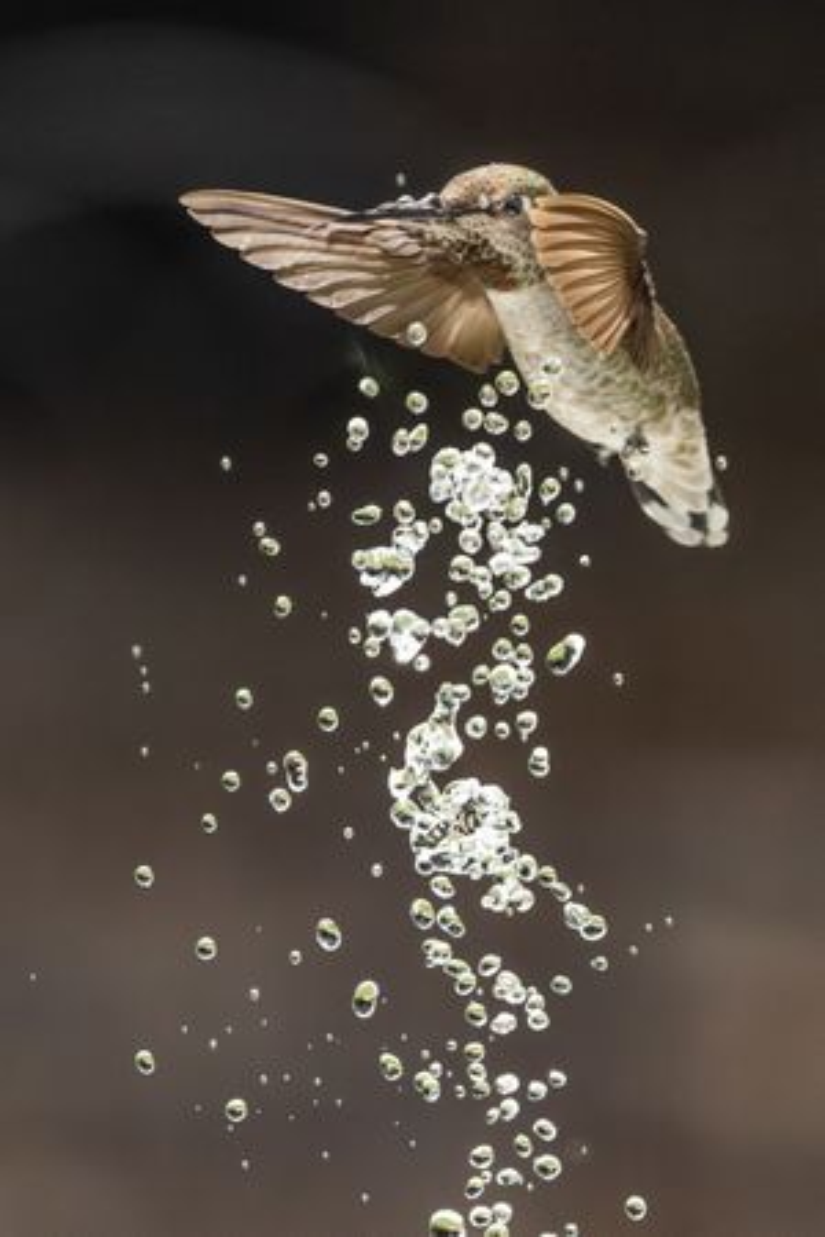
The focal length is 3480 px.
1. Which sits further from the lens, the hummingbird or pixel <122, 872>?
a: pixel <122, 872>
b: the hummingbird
a: pixel <122, 872>
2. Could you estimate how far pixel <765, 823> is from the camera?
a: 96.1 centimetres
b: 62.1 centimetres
b: 62.1 centimetres
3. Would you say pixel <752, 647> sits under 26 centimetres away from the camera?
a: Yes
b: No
b: No
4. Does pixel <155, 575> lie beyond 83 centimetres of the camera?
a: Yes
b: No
b: No
